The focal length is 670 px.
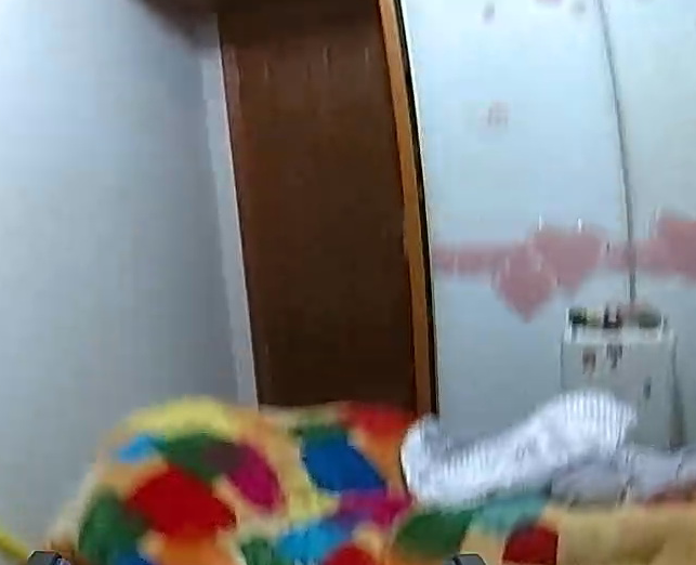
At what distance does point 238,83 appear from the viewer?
10.255ft

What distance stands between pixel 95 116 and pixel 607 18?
6.000ft

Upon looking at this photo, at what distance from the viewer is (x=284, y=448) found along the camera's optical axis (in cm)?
120.5

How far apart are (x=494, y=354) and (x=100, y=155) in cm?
156.0

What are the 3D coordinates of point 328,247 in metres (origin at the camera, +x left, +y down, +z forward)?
(0.087, -0.162, 3.082)

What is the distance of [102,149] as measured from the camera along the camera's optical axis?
2.288 meters

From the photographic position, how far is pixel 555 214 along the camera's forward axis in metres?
2.217

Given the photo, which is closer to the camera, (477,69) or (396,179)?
(477,69)

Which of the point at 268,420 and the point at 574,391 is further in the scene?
the point at 574,391

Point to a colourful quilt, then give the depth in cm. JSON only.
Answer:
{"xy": [270, 508], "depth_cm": 105.2}

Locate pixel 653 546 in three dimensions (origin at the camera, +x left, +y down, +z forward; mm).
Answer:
(-401, 313, 744)

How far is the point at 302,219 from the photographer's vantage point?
10.177 ft

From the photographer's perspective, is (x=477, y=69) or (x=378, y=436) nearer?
(x=378, y=436)

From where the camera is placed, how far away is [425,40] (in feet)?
7.469

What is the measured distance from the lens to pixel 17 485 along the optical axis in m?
1.683

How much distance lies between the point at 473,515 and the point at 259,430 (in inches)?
18.14

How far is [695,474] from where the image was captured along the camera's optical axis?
84.7cm

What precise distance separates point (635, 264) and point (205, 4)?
83.79 inches
